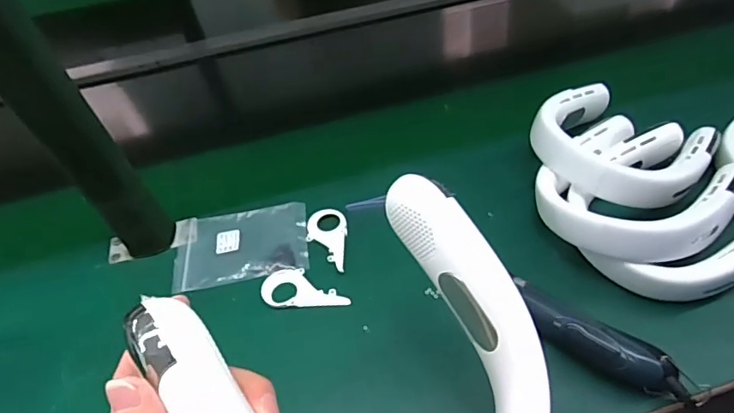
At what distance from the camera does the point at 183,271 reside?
0.58m

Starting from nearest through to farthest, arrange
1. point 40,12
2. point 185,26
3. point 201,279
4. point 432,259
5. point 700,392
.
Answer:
point 432,259 → point 700,392 → point 201,279 → point 40,12 → point 185,26

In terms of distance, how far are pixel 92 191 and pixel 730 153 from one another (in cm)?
69.6

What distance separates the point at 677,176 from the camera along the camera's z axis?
49.3cm

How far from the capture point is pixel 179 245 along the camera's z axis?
612mm

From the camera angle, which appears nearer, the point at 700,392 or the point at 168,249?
the point at 700,392

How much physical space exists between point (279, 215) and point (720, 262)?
0.48 m

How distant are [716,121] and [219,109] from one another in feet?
4.18

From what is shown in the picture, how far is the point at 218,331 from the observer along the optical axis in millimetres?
508

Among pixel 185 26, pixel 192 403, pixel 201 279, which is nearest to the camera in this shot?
pixel 192 403

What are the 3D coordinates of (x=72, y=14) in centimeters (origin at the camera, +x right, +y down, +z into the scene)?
(-67.0, -43.6, 125.2)

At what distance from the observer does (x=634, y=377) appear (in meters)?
0.41

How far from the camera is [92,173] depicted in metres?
0.53

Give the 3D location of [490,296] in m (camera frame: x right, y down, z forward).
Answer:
(0.080, 0.058, 0.309)

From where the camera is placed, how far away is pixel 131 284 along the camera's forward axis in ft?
1.93

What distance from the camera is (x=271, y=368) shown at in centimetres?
47.7

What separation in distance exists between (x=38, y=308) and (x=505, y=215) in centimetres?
53.5

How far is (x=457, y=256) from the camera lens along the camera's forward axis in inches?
12.37

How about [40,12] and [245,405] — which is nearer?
[245,405]

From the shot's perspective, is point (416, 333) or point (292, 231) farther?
point (292, 231)

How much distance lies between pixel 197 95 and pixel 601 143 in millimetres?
1193

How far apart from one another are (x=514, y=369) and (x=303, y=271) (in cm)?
30.7

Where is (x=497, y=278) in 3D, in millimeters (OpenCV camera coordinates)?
(86, 47, 315)
